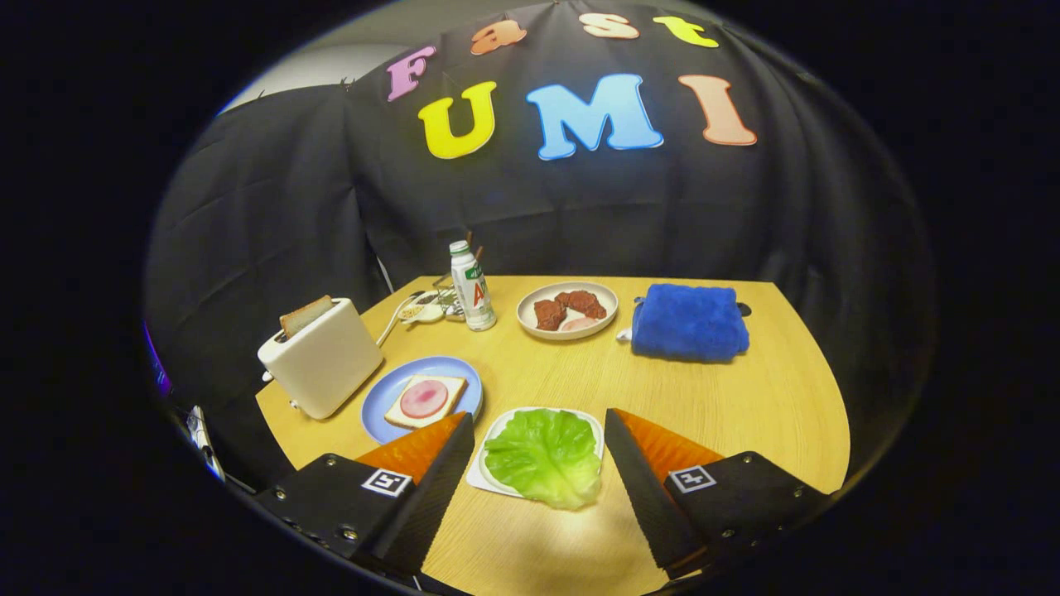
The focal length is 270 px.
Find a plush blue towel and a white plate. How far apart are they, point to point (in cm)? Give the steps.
Plush blue towel: pixel (690, 328), depth ≈ 33.3 cm
White plate: pixel (546, 292), depth ≈ 61.9 cm
Gap across the image ≈ 20.7 cm
Depth gap = 61.9 - 33.3 = 28.6 cm
Distance = √(gap across the image² + depth gap²) = √(20.7² + 28.6²) = 35.3 cm
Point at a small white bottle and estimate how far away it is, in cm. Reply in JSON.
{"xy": [469, 280], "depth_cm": 49.7}
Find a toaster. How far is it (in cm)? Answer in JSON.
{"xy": [321, 361], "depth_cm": 32.4}
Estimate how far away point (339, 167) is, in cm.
75.3
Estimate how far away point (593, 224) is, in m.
0.706
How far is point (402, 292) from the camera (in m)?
0.816
